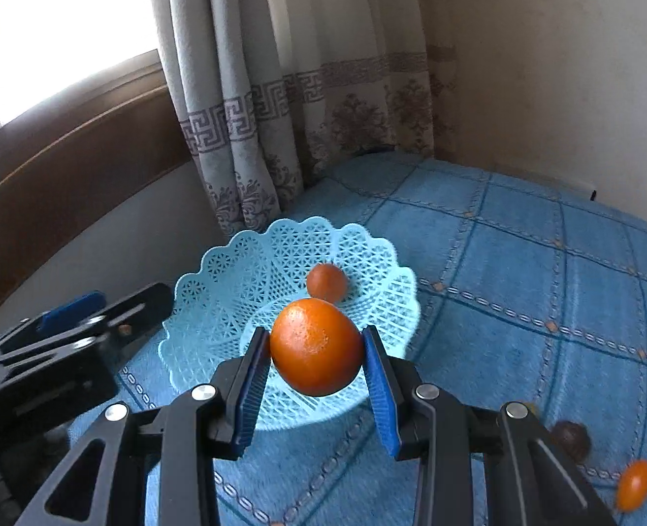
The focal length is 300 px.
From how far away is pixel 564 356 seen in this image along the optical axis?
0.203 metres

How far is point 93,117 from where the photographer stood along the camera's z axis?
0.308 metres

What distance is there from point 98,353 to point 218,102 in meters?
0.290

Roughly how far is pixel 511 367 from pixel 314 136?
1.330 ft

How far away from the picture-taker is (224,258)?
0.306m

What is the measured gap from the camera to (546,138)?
775 mm

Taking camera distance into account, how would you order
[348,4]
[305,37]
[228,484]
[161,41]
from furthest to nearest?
[348,4], [305,37], [161,41], [228,484]

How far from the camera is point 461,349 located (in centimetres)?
23.6

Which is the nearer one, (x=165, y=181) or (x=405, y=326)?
(x=405, y=326)

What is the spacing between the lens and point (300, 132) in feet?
1.432

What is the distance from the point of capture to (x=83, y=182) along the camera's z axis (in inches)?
10.58

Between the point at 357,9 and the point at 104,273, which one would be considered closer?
the point at 104,273

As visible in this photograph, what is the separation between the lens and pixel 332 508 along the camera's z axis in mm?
161

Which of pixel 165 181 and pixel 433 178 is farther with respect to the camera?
pixel 433 178

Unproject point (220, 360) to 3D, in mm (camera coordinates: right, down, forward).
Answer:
(-92, 88, 253)

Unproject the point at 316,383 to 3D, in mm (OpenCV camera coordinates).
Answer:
(-2, 43, 103)

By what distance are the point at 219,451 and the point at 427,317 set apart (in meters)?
0.239

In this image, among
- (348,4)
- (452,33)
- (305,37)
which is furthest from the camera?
(452,33)

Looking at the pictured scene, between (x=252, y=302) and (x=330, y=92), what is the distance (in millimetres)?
425

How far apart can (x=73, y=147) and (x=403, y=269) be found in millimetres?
381

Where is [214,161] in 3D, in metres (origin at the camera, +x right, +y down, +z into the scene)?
(-0.122, -0.114, 0.313)

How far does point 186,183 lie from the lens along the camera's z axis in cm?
38.7

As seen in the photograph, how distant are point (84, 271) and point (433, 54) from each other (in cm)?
108.1
